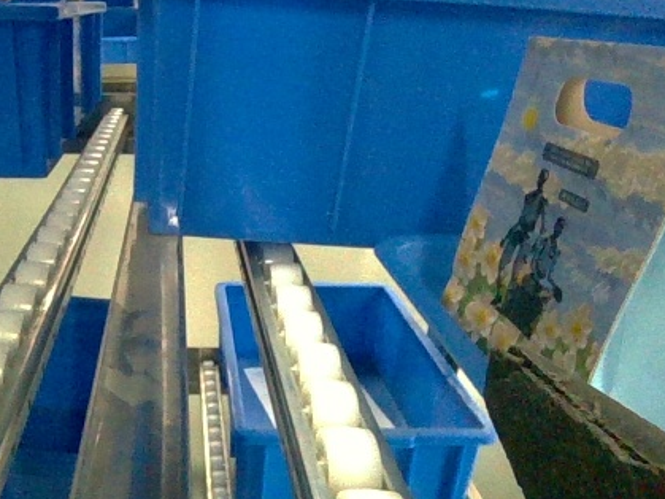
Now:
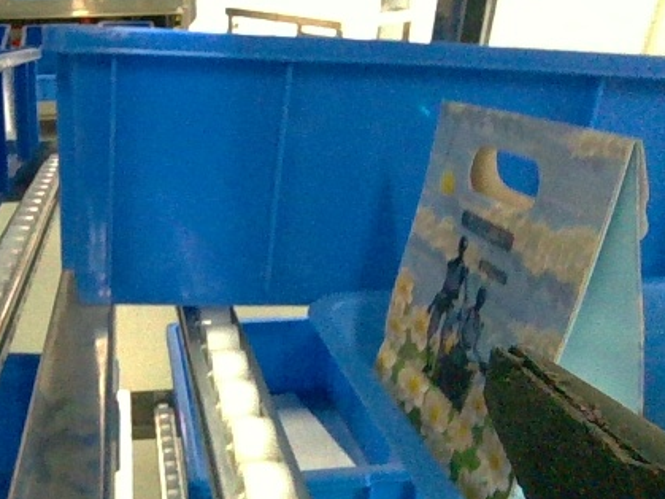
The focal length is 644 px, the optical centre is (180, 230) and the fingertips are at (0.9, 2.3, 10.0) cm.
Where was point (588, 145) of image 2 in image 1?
out of view
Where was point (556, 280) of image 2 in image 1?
[643, 201]
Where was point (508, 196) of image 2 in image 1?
[595, 126]
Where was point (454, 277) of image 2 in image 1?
[531, 209]
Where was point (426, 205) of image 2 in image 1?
[505, 141]
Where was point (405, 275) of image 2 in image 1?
[479, 211]
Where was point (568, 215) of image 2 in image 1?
[661, 138]
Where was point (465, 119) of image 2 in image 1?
[554, 53]
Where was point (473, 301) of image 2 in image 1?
[551, 230]
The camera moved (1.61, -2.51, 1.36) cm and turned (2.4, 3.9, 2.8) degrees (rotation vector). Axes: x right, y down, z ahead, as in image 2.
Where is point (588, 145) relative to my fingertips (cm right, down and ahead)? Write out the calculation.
Match in image 1: out of view, so can't triangulate
Depth by eye ≈ 21.0 cm
Right of the camera = (x - centre x) * depth / focal length = (588 - 180) * 21.0 / 644 = 13.3 cm
Down from the camera = (y - centre y) * depth / focal length = (145 - 230) * 21.0 / 644 = -2.8 cm
From the fingertips = (right, down, depth) - fingertips = (13.3, -2.8, 21.0) - (0.9, 2.3, 10.0) = (12.4, -5.1, 11.0) cm
Between the fingers? no
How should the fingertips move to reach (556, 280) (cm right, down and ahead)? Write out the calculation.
Match in image 1: (643, 201)
Lens distortion: small
Without the rotation = (643, 201) rotated by (-2.4, -3.9, -2.8) degrees = (578, 208)
Shift in y = 208 - 280 = -72 px
Pixels from centre = 208 - 230 = -22 px
Depth = (focal length * move down - pixels from centre * move ahead) / shift = (644 * (-2.51) - (-22) * 1.36) / (-72) = (-1616.44 - (-29.92)) / (-72) = -1586.52 / (-72) = 22.0 cm
Right of the camera = (x - centre x) * depth / focal length = (556 - 180) * 22.0 / 644 = 12.8 cm
Down from the camera = (y - centre y) * depth / focal length = (280 - 230) * 22.0 / 644 = 1.7 cm
From the fingertips = (right, down, depth) - fingertips = (12.8, 1.7, 22.0) - (0.9, 2.3, 10.0) = (11.9, -0.6, 12.0) cm
Between the fingers? no
